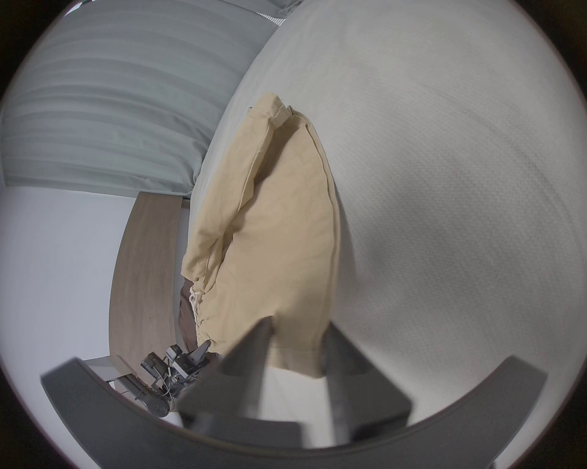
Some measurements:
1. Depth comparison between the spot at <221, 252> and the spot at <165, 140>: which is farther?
The spot at <165, 140>.
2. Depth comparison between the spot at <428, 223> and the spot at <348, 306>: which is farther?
The spot at <348, 306>.
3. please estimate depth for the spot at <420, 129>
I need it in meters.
0.067 metres.
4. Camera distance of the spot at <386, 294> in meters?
0.081 metres.
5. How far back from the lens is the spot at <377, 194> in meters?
0.091 metres.
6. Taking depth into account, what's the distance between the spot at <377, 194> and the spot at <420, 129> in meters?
0.050 metres.
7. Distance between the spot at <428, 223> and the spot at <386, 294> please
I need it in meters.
0.046 metres.
